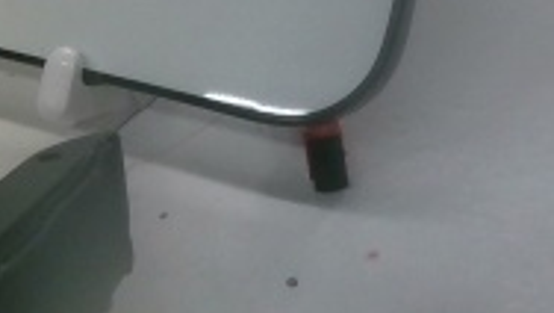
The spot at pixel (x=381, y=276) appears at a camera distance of 16.9 cm.
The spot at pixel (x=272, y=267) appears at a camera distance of 17.6 cm.
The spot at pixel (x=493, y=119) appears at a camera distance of 20.2 cm.
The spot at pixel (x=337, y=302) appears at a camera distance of 16.6 cm.
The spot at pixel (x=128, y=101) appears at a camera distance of 22.9 cm.
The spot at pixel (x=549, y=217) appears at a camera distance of 17.3 cm.
